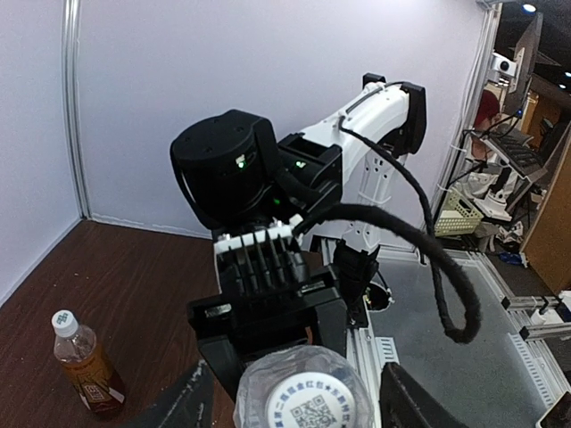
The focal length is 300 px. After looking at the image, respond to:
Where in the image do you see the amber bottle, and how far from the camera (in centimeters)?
(86, 366), 27.7 centimeters

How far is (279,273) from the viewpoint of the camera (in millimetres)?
108

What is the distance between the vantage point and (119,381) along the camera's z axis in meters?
0.357

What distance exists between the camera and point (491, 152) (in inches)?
26.92

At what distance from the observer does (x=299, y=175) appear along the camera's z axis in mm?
263

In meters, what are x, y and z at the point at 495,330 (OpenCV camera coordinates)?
(0.489, 0.260, 0.582)

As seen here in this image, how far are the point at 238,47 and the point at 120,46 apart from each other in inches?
11.88

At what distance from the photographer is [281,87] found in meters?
0.625

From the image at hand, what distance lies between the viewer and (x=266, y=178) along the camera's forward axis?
0.226 metres

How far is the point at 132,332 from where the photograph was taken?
0.471 meters

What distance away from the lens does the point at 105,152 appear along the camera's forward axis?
0.698 metres

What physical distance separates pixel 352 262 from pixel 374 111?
30.3cm

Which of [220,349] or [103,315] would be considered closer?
[220,349]

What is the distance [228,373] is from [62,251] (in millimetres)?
711

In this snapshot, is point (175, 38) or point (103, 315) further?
point (175, 38)

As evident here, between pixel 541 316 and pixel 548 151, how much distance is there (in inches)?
112.63

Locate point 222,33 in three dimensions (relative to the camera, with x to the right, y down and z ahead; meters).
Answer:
(-0.156, -0.419, 0.561)

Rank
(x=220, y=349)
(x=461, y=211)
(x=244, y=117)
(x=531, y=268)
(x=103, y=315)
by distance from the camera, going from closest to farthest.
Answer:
1. (x=220, y=349)
2. (x=244, y=117)
3. (x=103, y=315)
4. (x=461, y=211)
5. (x=531, y=268)
